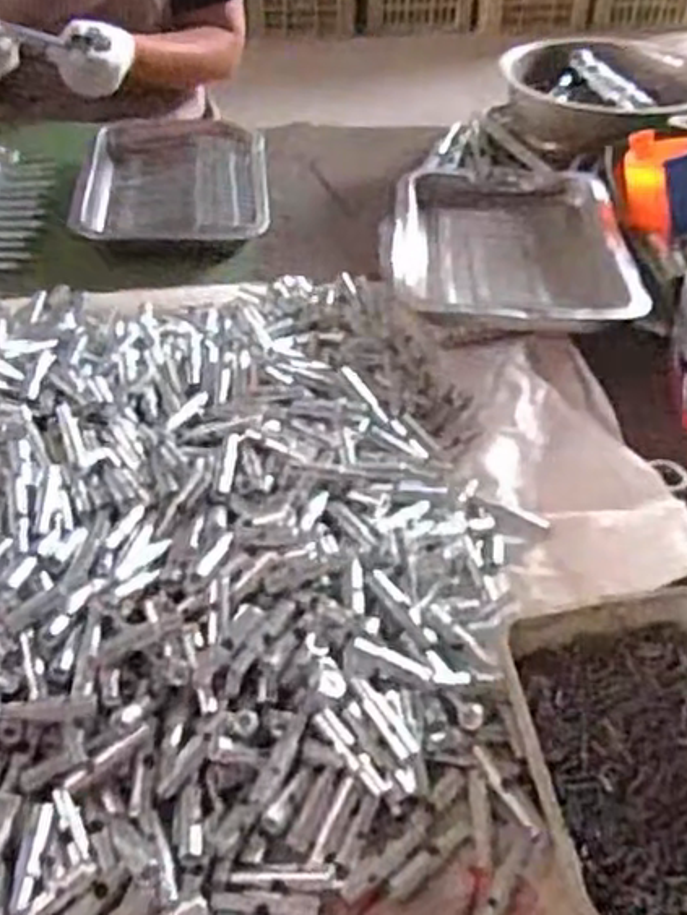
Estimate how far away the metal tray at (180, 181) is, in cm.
104.0
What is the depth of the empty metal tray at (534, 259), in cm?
83.3
